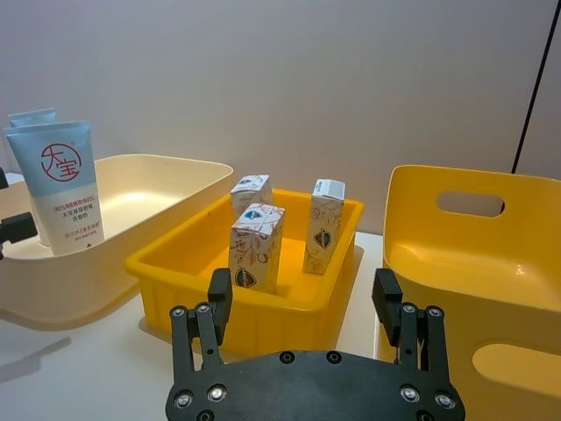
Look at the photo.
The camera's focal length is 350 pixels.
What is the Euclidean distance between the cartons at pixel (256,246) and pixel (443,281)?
258 millimeters.
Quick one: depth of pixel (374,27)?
433 millimeters.
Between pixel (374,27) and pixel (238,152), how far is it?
268 millimeters.
